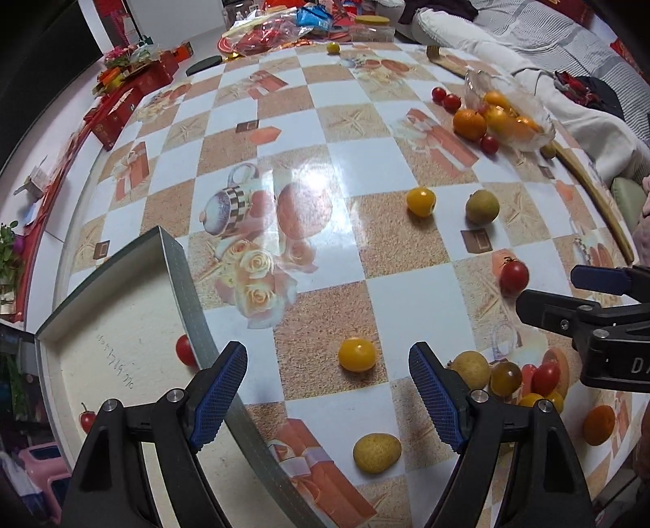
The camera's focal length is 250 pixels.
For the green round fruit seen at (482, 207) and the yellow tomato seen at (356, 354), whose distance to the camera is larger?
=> The green round fruit is deeper.
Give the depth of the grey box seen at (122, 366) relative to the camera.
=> Around 0.138 m.
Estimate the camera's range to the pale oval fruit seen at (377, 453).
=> Roughly 0.107 m.
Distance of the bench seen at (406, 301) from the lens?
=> Its depth is about 0.154 m.
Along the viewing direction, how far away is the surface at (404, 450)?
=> About 0.123 m.
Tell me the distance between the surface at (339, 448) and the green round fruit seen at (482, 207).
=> approx 0.189 m
